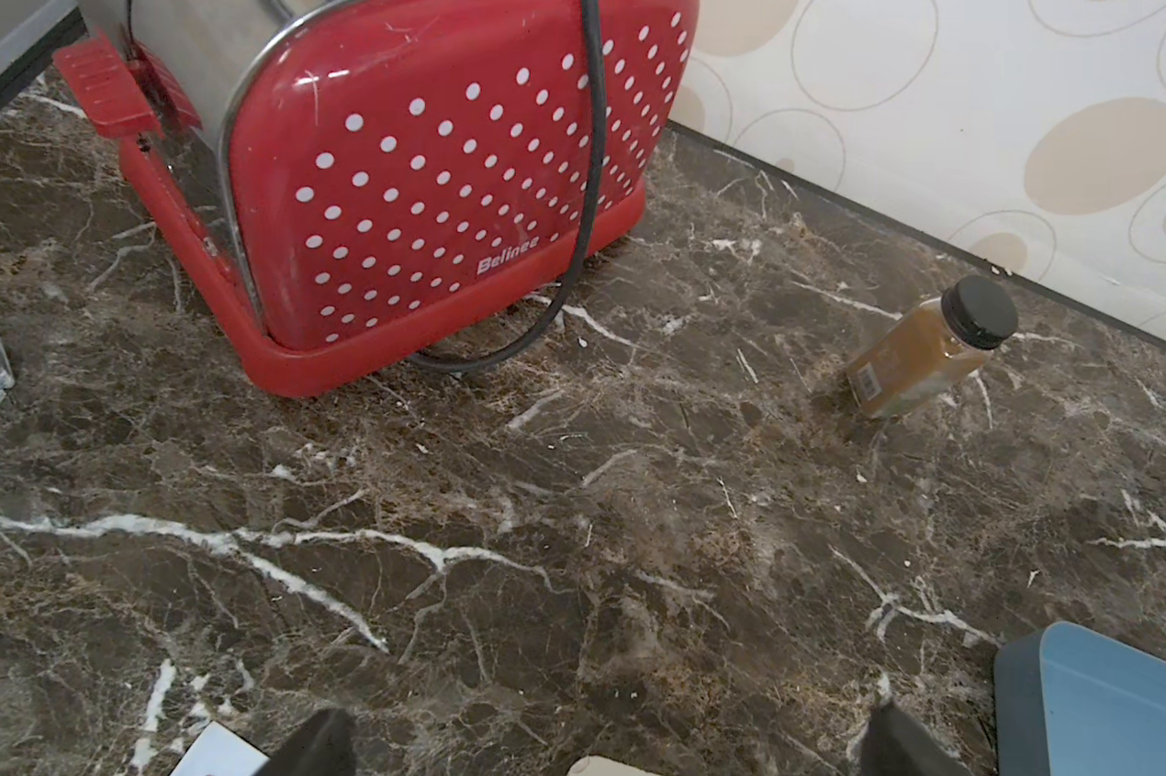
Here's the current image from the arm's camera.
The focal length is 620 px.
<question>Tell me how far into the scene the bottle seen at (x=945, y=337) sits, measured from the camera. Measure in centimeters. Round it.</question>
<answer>37</answer>
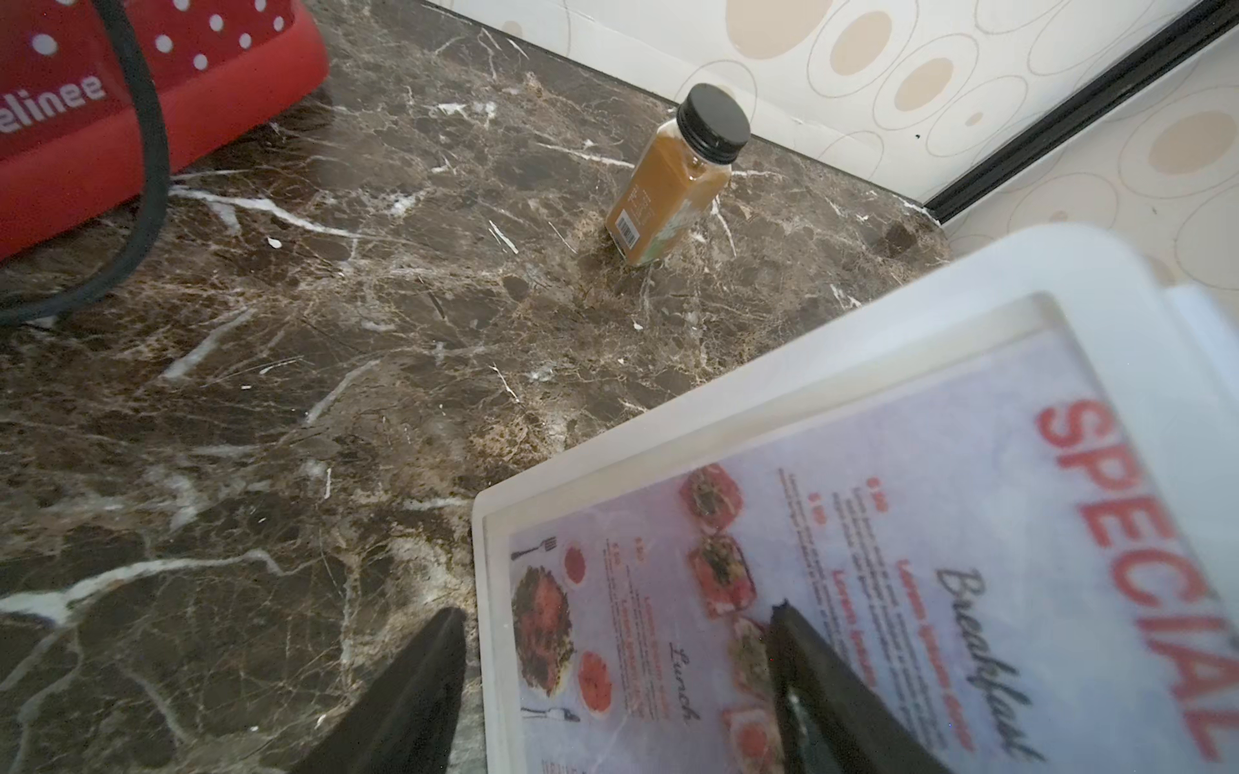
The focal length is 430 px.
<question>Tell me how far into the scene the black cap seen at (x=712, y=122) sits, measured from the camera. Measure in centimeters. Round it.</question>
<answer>24</answer>
